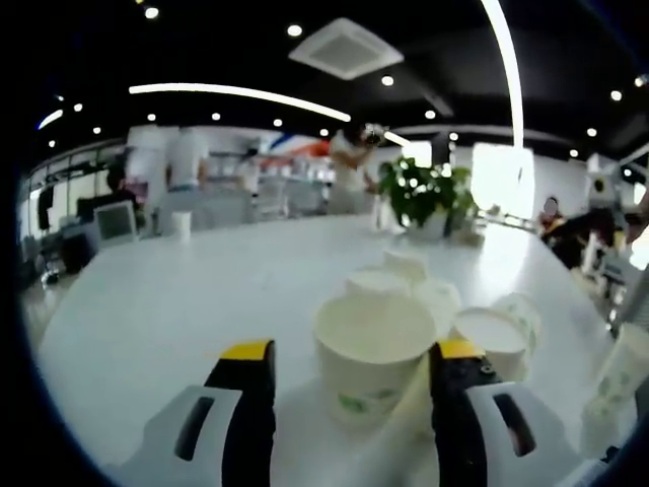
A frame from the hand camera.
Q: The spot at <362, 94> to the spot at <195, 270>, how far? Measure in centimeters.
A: 424.1cm
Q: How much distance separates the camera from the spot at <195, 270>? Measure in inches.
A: 14.0in
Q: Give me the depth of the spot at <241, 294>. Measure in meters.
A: 0.293m
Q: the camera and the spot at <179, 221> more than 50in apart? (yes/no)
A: No
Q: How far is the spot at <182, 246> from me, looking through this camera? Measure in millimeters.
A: 511mm
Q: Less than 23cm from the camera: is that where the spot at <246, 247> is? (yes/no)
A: No
